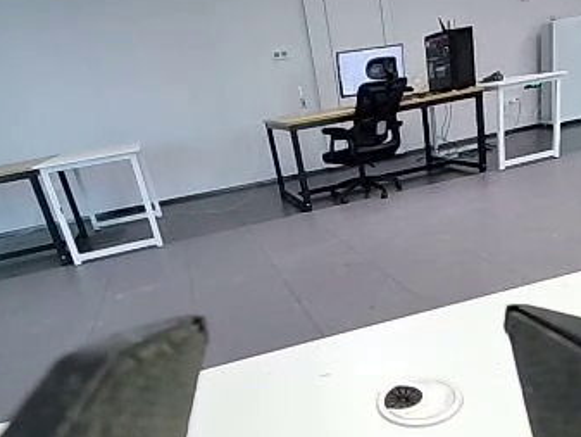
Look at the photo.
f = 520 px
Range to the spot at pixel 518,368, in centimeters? 8.8 cm
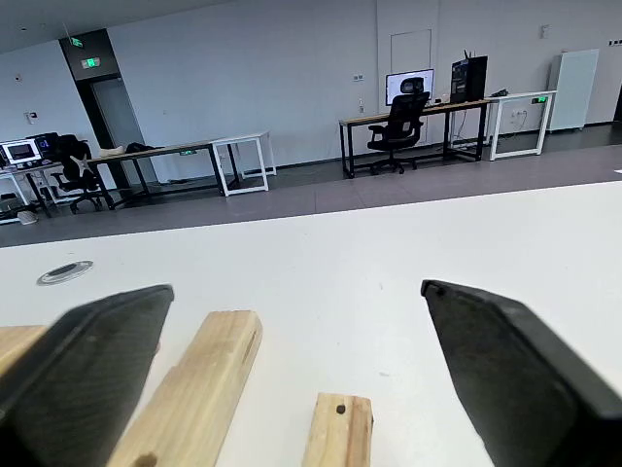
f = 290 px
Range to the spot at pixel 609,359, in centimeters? 17.1 cm
